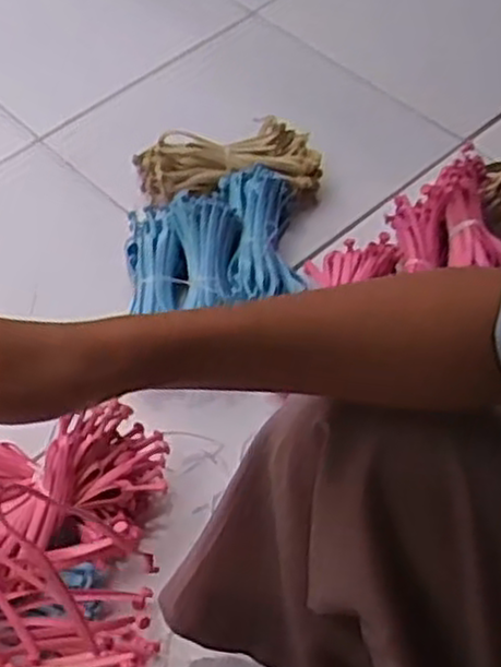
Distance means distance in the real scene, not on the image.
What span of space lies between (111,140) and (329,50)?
0.323m

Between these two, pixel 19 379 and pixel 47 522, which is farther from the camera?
pixel 47 522

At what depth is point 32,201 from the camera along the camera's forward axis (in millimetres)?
1122

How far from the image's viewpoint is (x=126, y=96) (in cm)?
111.1

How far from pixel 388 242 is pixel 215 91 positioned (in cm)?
38.0

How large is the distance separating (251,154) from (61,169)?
26.1cm

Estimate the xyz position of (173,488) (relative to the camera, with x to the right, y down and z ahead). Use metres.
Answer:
(-0.078, 0.156, 0.806)

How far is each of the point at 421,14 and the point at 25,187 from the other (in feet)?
1.968

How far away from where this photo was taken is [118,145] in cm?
111.7

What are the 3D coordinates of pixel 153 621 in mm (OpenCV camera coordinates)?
(-87, 259, 705)

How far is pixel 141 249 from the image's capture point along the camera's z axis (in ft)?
3.011

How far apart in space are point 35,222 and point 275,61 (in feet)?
1.278

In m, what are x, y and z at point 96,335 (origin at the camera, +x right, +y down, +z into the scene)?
(-0.064, 0.001, 0.338)

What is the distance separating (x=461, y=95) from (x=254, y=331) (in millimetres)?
1023

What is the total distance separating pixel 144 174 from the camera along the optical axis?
101.8cm

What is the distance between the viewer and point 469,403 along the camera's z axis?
390 mm

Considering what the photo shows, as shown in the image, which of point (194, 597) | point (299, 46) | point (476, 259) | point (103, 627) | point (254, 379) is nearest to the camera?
point (254, 379)

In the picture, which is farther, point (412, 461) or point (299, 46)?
point (299, 46)

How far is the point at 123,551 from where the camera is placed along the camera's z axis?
0.731 meters

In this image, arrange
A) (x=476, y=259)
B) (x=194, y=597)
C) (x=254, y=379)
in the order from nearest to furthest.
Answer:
(x=254, y=379)
(x=194, y=597)
(x=476, y=259)

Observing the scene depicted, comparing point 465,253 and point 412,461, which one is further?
point 465,253

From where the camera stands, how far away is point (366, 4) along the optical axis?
1.239m

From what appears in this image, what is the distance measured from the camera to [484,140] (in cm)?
111.9
